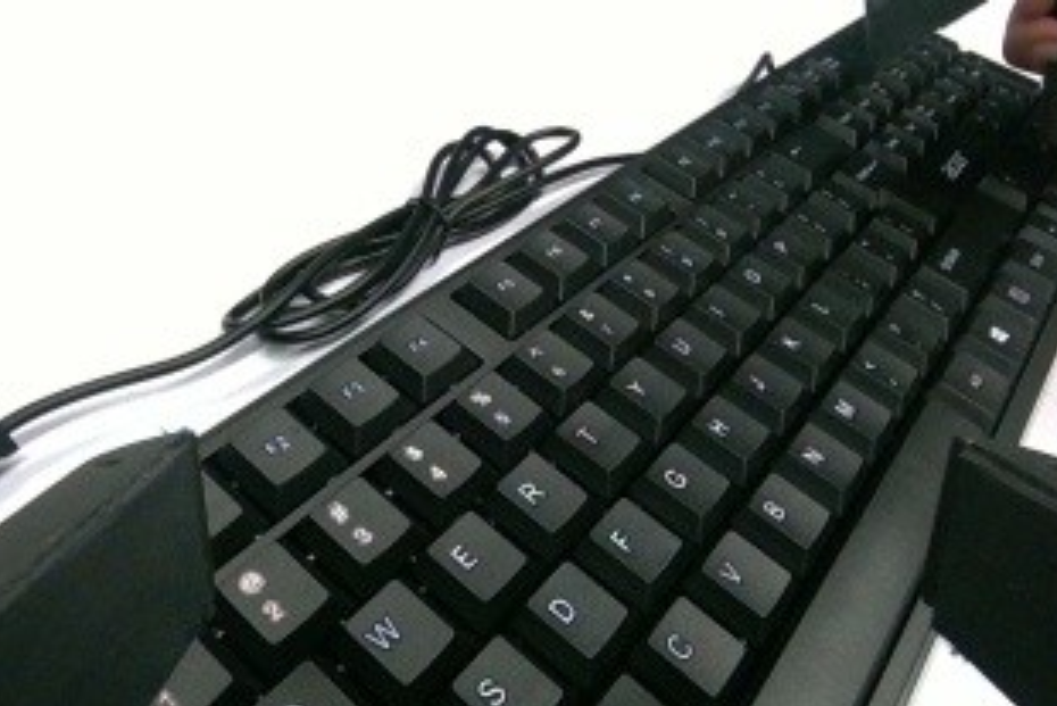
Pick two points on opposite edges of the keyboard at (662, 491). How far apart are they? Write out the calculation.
True span ~ 12.7 cm
Endpoints: (337, 348), (914, 602)
Apparent span = sqrt((914 - 337)**2 + (602 - 348)**2) = 630 px
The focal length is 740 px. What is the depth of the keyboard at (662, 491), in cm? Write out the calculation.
Distance = focal length * true span / apparent span = 740 * 12.7 / 630 = 14.9 cm
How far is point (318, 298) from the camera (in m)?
0.19
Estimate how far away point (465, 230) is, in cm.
21.7
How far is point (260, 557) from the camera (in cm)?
12.4
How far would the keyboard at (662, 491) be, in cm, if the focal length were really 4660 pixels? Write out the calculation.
Distance = focal length * true span / apparent span = 4660 * 12.7 / 630 = 93.9 cm
